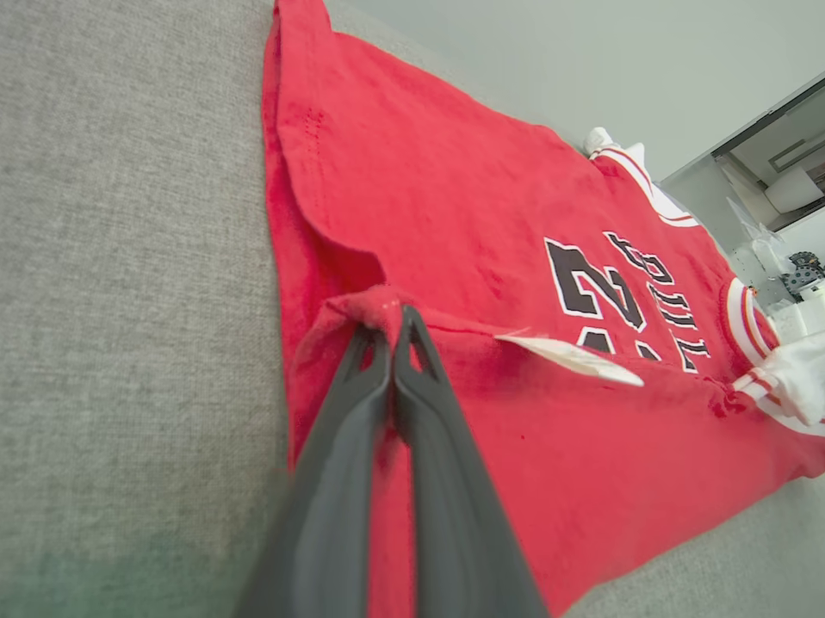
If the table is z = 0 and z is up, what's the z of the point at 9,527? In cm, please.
Around 0.0 cm.
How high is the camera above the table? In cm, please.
Around 10.5 cm.
